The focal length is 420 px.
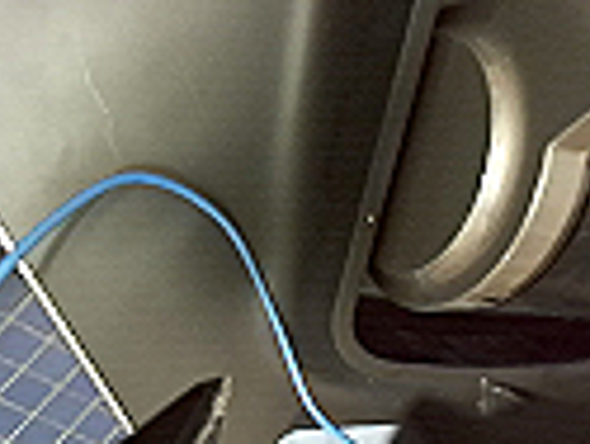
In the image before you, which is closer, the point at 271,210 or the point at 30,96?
the point at 30,96

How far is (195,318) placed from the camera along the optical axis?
20.0 cm

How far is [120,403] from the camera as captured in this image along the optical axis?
19.6 centimetres

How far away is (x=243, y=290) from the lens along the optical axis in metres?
0.205

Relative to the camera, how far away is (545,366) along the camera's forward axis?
0.813 ft

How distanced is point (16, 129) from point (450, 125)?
16.8 cm

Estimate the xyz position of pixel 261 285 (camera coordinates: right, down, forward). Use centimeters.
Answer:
(-1.6, 3.1, 20.4)

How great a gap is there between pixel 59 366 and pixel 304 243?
474 millimetres

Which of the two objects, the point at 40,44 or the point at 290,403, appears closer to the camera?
the point at 40,44

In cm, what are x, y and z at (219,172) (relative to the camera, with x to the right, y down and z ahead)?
(-3.5, -2.3, 19.3)

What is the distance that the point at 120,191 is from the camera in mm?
178

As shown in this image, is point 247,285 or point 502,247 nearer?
point 502,247

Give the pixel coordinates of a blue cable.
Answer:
(252, 271)

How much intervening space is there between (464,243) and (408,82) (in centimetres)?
6.7

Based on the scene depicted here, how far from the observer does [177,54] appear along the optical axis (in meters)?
0.179

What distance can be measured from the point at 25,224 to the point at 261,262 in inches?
4.04

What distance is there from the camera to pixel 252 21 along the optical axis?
0.610 feet

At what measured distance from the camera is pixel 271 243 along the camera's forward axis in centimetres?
20.5
